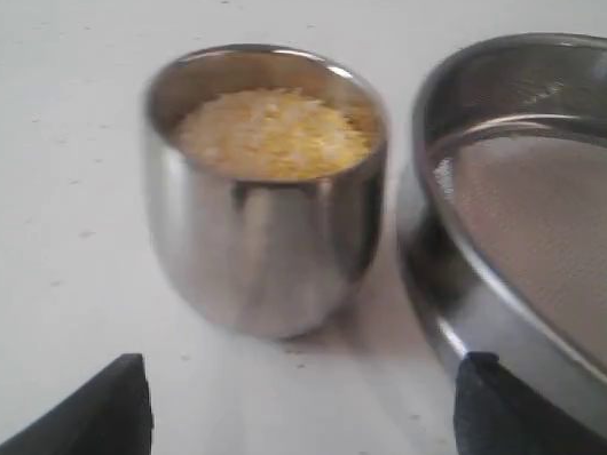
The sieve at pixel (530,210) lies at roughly 24 cm from the camera.
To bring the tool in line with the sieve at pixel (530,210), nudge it right.
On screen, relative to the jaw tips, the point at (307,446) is lower.
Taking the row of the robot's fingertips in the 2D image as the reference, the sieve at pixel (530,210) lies above it.
